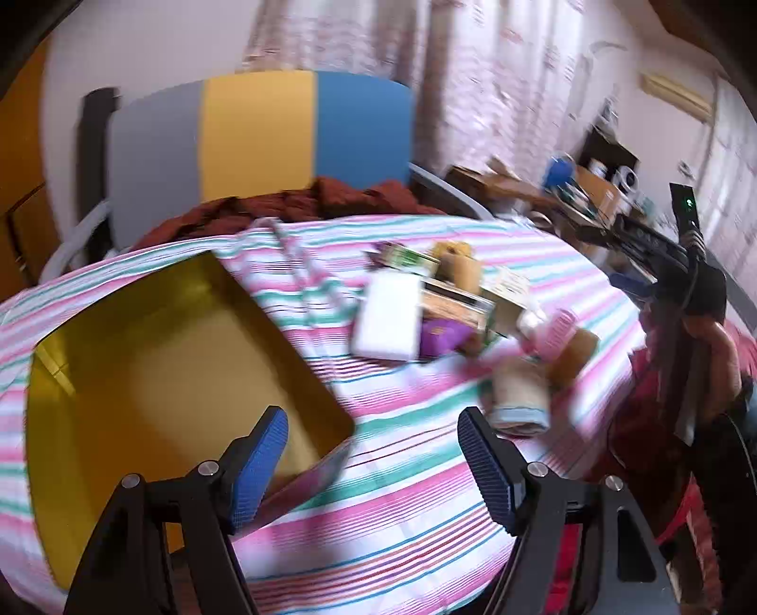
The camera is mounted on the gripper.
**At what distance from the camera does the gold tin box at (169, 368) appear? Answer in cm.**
23.8

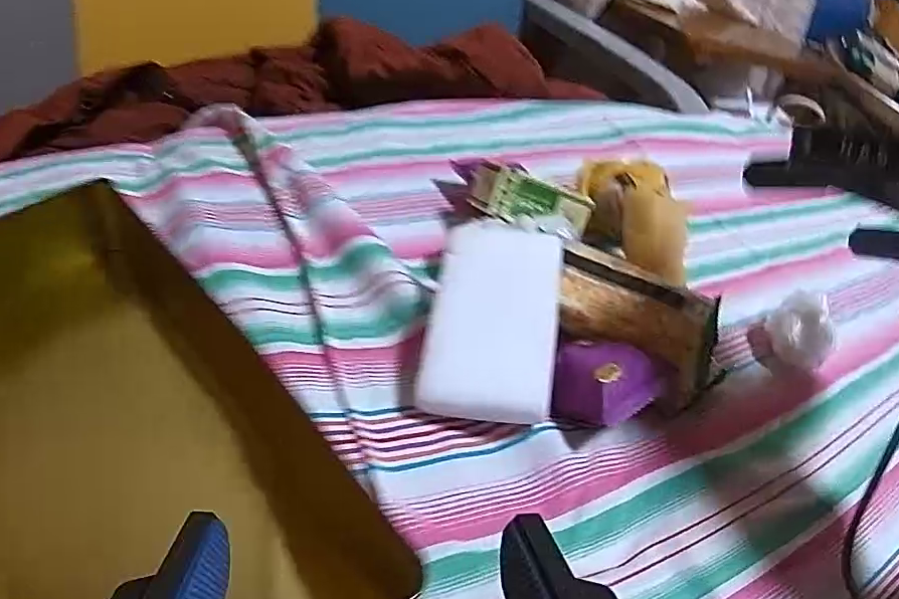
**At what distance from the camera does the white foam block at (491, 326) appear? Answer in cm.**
27.3

